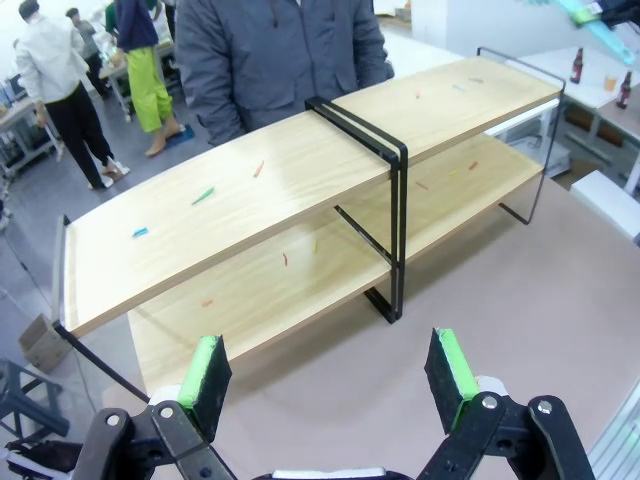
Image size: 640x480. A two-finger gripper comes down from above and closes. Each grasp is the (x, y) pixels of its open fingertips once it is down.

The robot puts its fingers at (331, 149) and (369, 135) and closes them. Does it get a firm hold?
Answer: No

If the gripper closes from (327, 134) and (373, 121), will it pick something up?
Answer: Yes

